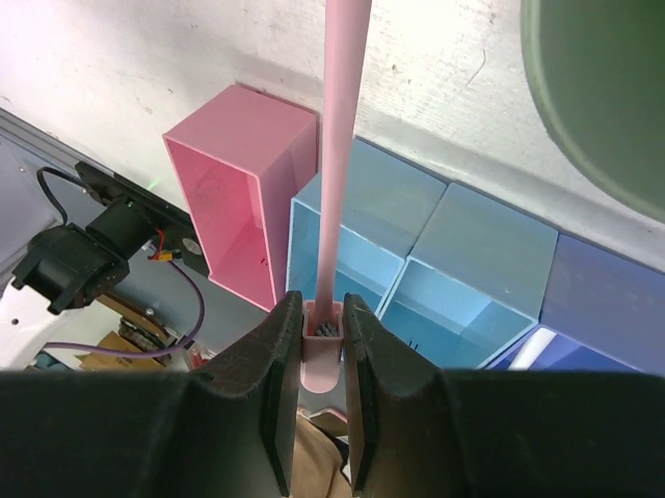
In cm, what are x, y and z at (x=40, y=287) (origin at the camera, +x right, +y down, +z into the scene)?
(-30.7, 4.3, 42.8)

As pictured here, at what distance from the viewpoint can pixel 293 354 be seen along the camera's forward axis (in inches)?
3.40

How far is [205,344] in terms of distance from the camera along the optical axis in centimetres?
89.3

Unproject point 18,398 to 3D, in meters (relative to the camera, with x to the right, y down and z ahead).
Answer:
(-0.024, 0.012, 0.031)

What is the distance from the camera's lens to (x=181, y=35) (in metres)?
0.29

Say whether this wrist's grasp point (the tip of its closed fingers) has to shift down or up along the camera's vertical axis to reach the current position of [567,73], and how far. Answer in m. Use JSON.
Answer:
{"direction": "up", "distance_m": 0.052}

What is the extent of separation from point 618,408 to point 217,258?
371mm

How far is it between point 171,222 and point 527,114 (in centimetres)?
41.7

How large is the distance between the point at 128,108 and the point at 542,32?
405 millimetres

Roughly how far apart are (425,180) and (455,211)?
0.096ft

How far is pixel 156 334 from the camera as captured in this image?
0.93m

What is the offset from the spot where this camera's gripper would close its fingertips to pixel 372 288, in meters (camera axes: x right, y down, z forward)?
(0.043, 0.021, 0.242)

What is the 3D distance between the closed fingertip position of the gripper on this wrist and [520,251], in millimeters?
139

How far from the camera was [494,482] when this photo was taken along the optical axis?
1.10 inches

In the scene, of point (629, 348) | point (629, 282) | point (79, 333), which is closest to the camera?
point (629, 348)

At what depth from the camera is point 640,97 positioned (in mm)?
91

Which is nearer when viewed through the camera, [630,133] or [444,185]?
[630,133]

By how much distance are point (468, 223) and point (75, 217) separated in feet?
2.27

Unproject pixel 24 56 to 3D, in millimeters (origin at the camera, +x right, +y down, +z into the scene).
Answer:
(-313, -196, 414)

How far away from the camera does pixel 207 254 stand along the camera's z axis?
1.183 ft

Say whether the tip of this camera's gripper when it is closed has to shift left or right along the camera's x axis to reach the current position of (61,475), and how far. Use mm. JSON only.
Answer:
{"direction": "left", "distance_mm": 16}

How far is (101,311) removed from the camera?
238.4cm

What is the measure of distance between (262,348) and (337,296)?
0.993 ft

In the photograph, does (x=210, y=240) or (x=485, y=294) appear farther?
(x=210, y=240)

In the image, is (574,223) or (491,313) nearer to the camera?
(574,223)

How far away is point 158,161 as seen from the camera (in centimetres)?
43.2

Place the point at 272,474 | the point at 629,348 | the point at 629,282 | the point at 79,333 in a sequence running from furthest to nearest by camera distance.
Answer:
the point at 79,333
the point at 629,282
the point at 629,348
the point at 272,474
